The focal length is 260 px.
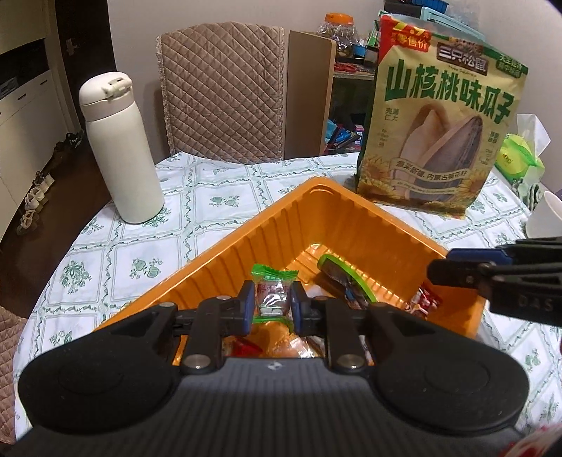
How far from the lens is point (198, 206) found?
1.080ft

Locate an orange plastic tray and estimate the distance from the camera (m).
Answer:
[246,232], 0.218 m

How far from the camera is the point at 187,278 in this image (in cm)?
18.6

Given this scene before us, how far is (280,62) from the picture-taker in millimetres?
797

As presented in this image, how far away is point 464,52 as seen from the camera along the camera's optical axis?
0.566 ft

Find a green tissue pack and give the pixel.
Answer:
[520,155]

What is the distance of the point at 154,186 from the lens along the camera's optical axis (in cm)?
30.6

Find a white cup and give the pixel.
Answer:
[544, 218]

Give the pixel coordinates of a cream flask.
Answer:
(119,148)

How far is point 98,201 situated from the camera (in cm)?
146.7

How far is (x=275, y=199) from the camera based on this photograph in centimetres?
34.4

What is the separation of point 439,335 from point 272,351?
16.1cm

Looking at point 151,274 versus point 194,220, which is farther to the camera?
point 194,220

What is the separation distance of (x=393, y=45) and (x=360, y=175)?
7.05 inches

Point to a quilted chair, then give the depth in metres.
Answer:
[221,91], 0.820 metres

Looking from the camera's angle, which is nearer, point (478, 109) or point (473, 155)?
point (478, 109)

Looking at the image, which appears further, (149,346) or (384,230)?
(384,230)

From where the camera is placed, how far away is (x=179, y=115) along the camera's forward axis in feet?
2.72

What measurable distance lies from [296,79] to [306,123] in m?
0.20

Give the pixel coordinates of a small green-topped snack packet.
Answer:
(274, 281)

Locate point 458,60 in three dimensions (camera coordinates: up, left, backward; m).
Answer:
(0.168, -0.192, -0.181)

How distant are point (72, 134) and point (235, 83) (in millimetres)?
2370

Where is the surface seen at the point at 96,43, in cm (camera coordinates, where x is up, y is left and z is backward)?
(171.8, 170.9, -161.8)
